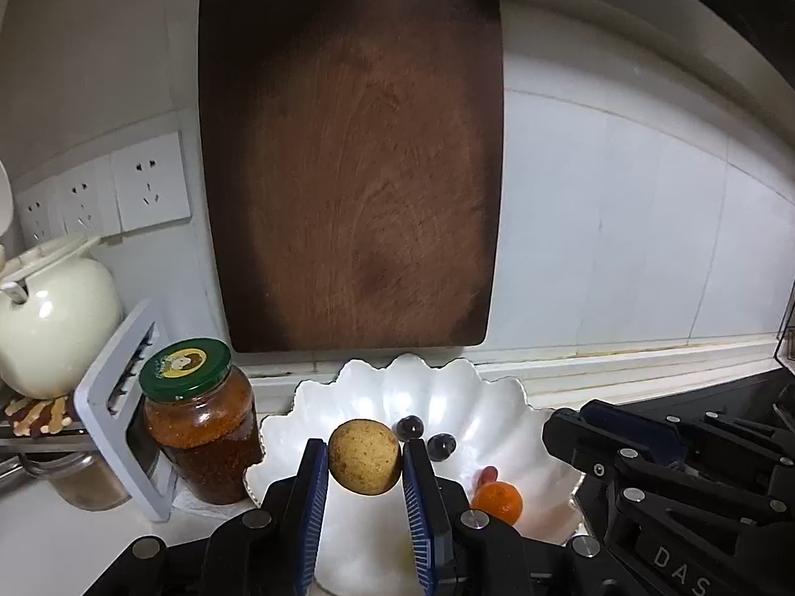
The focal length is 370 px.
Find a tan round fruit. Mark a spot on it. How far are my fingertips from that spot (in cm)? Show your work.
Where the fingertips would meet: at (363, 451), depth ≈ 13.1 cm
Tan round fruit: at (365, 457), depth ≈ 11.5 cm
Forward = object depth - fingertip depth = 11.5 - 13.1 = -1.6 cm
Right of the fingertips ≈ 0.1 cm
Down from the fingertips ≈ -0.2 cm
Total distance = √(forward² + right² + down²) = √((-1.6)² + 0.1² + (-0.2)²) = 1.6 cm
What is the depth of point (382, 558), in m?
0.273
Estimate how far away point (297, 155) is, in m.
0.279
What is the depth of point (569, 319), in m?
0.411
